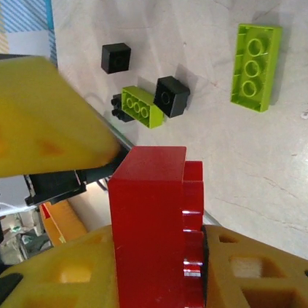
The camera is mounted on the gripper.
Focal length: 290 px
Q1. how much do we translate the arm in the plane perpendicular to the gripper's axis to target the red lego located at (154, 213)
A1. left 0.2 centimeters, then up 2.1 centimeters

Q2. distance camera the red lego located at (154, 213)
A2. 7.4 centimeters

